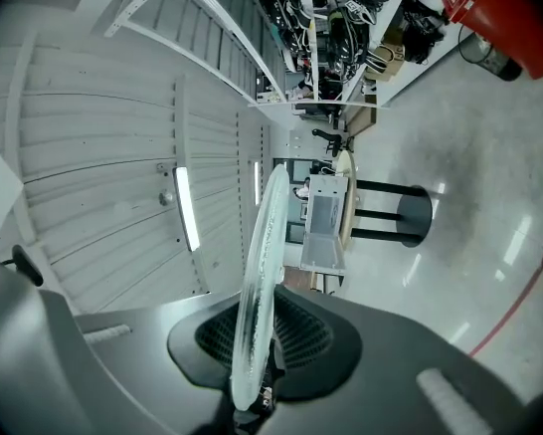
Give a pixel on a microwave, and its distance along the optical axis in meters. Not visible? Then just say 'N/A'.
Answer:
column 324, row 222, 1.15 m
